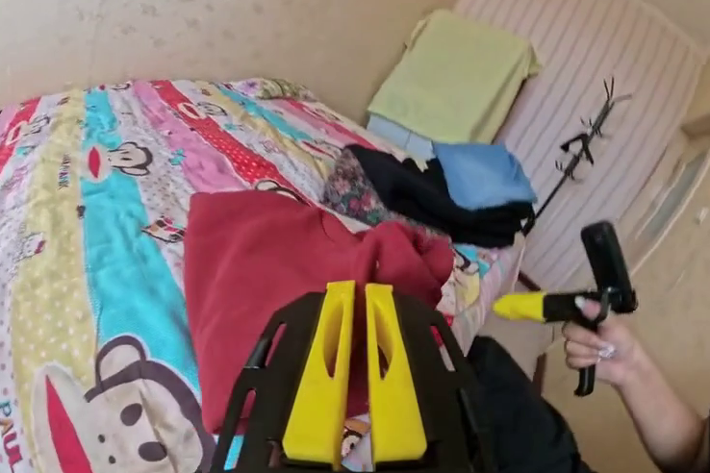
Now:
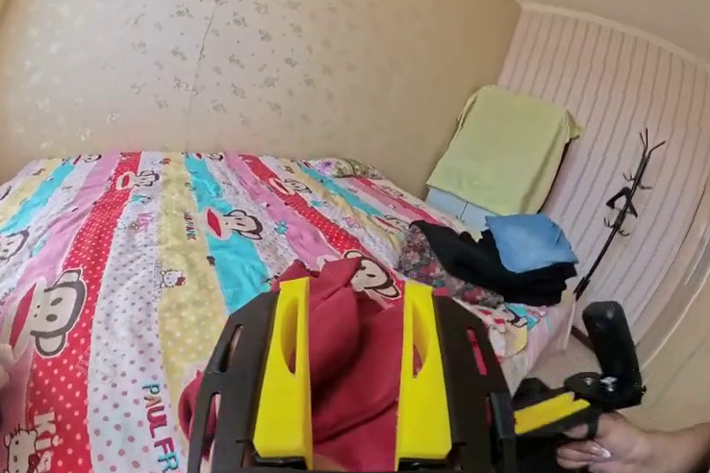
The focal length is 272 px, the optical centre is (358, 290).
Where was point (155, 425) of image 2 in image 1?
[13, 459]
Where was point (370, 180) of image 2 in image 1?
[302, 102]
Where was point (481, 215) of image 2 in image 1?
[427, 145]
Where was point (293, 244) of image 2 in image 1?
[191, 177]
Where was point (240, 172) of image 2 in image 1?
[146, 100]
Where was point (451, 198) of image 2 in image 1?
[394, 127]
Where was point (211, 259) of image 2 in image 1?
[81, 209]
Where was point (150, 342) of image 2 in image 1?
[2, 341]
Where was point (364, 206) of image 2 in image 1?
[290, 129]
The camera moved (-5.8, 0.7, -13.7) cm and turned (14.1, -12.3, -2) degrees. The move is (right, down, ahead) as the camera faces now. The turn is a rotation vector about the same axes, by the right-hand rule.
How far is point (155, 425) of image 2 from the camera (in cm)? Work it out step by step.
Same point in image 1: (13, 459)
Lens distortion: too large to triangulate
Depth by eye ≈ 23.4 cm
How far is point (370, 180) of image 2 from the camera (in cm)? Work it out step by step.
Same point in image 1: (302, 102)
Lens distortion: too large to triangulate
Depth by eye ≈ 171.3 cm
